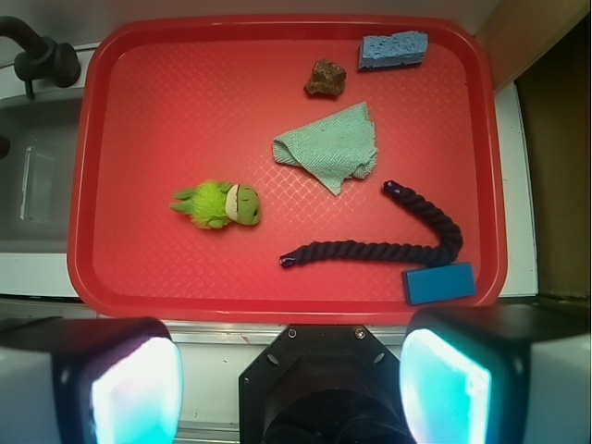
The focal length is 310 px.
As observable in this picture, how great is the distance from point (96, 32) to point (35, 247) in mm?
260

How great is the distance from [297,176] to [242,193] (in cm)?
6.0

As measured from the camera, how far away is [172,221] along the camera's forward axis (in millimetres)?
309

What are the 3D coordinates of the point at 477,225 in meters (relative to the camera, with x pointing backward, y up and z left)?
(-0.299, 0.001, -0.198)

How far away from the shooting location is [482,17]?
0.940 feet

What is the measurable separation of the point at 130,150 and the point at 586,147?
0.431 metres

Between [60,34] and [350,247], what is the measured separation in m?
0.416

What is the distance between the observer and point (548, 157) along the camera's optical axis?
11.07 inches

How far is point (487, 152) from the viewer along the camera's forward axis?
292 mm

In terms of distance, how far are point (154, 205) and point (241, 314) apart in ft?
0.467

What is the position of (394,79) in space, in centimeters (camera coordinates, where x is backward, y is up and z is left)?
(-31.5, 15.6, -12.0)

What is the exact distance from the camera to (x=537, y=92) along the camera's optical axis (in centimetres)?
28.6

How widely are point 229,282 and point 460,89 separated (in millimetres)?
315

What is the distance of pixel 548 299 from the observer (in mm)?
286

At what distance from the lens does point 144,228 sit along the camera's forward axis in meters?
0.310

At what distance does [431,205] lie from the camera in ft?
0.948

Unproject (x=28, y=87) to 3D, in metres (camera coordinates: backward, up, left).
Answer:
(-0.338, 0.169, 0.307)

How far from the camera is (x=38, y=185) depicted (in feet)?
1.089
